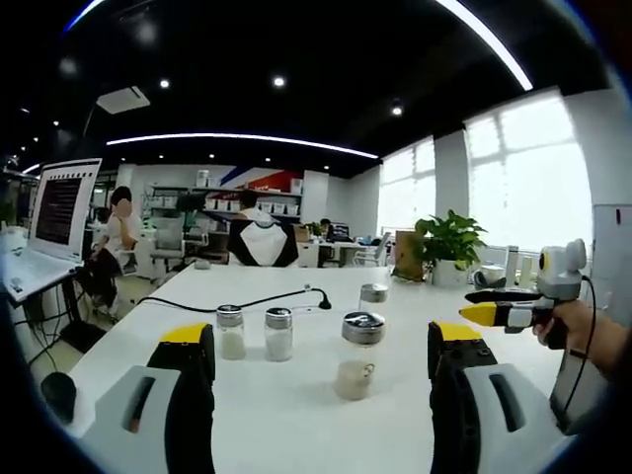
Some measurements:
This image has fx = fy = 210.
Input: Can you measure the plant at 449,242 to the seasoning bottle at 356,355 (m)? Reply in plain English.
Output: The 3D distance between the plant at 449,242 and the seasoning bottle at 356,355 comes to 0.780 m.
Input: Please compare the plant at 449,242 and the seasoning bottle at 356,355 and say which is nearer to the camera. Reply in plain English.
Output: Looking at the plant at 449,242 and the seasoning bottle at 356,355, what sits nearer the lens is the seasoning bottle.
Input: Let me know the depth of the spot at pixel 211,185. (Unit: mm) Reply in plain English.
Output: Seen from the camera, the spot at pixel 211,185 lies at a depth of 4541 mm.
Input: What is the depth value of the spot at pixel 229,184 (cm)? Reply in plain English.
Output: From the viewpoint of this photo, the spot at pixel 229,184 is 482.9 cm away.
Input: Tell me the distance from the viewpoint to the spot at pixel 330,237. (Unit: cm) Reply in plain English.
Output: The estimated depth of the spot at pixel 330,237 from the camera is 339.3 cm.
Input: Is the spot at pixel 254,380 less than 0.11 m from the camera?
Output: No.
